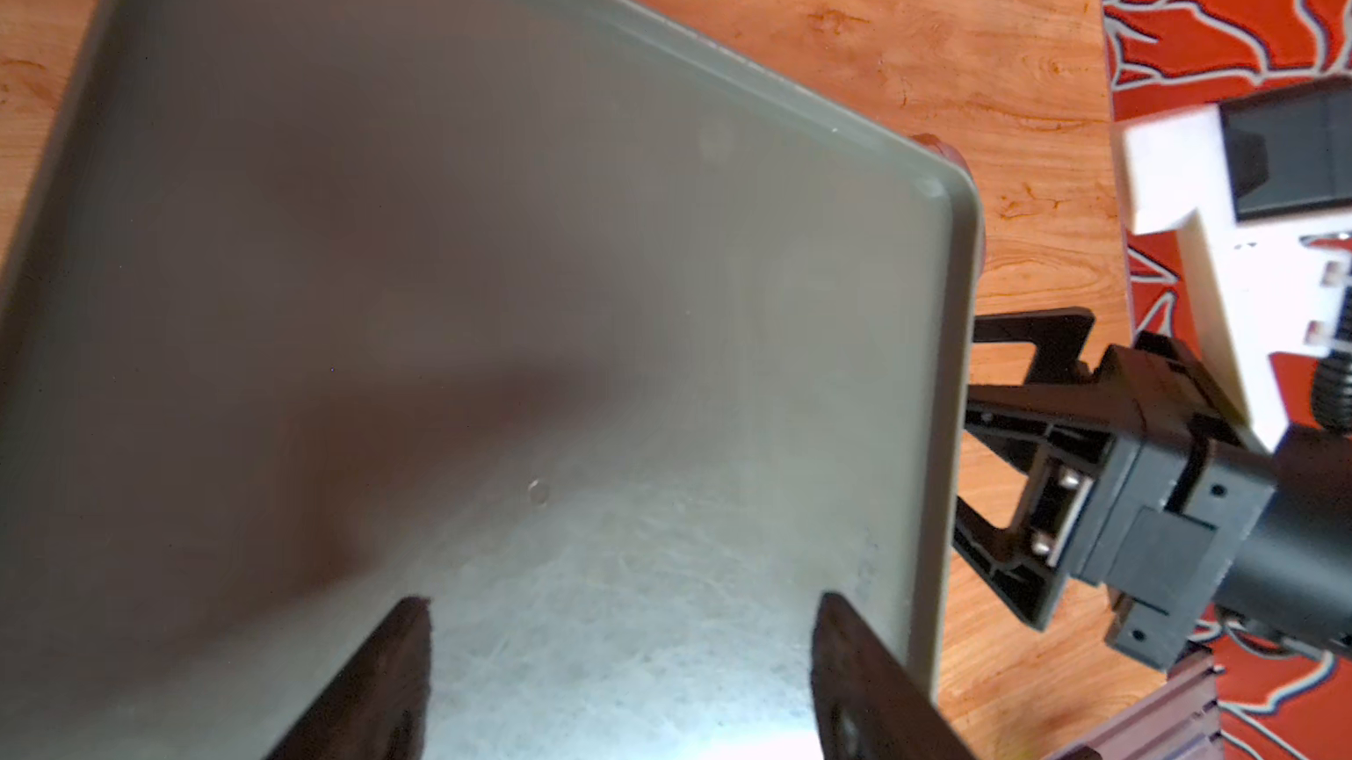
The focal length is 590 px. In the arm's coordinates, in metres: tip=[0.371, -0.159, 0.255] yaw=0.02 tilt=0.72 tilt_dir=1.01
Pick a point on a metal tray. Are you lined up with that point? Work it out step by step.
Metal tray: pixel (473, 306)
Spot straight below the gripper: (547, 559)
Gap right in the picture ≈ -0.018 m
Gap up in the picture ≈ 0.051 m
Picture right, in the arm's axes = (cos(yaw), sin(yaw)) = (cos(0.02), sin(0.02)) = (1.000, 0.020)
Picture up, in the arm's axes = (-sin(yaw), cos(yaw)) = (-0.020, 1.000)
Move = gap right * picture right + gap up * picture up = -0.018 * (1.000, 0.020) + 0.051 * (-0.020, 1.000) = (-0.019, 0.051) m
New position = tip + move = (0.371, -0.159) + (-0.019, 0.051) = (0.352, -0.108) m
Length of the move = sqrt((-0.019)^2 + 0.051^2) = 0.054 m
Lined up (within 0.02 m)? 0.054 >= 0.02, so no
